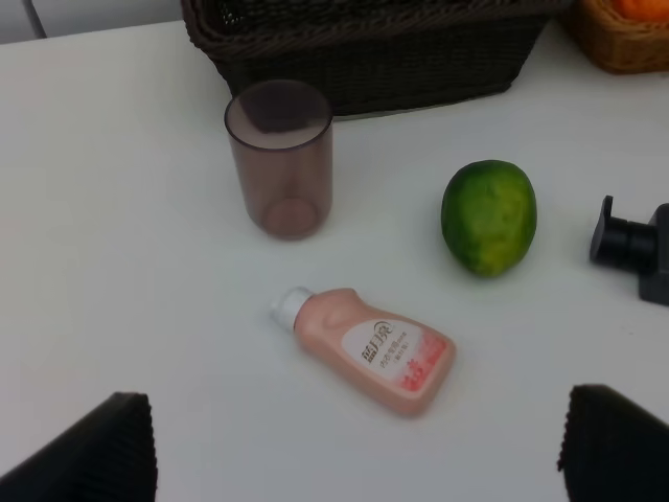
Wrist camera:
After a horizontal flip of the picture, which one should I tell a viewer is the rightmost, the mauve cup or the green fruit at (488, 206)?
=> The mauve cup.
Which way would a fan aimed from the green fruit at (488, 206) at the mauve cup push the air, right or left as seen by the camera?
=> Left.
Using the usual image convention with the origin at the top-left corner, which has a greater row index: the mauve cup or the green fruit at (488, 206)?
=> The green fruit.
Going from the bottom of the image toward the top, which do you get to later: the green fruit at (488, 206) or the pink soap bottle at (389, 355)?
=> The green fruit.
